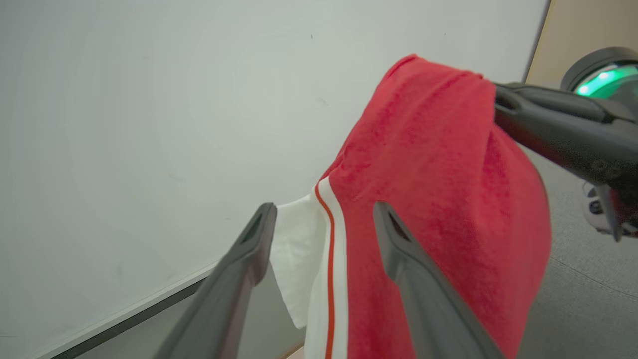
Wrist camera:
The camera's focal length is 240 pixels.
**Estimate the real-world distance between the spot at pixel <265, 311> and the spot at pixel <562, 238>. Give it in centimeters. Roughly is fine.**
I'd say 67 centimeters.

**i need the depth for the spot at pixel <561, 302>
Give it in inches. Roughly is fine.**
Maybe 13 inches.

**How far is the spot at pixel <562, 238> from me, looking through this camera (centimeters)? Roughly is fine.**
Its depth is about 37 centimeters.

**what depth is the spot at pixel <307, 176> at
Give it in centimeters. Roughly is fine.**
Looks like 75 centimeters.

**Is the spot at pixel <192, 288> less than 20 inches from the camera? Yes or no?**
no

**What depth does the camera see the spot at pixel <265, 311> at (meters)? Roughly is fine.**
Depth: 0.67 meters.

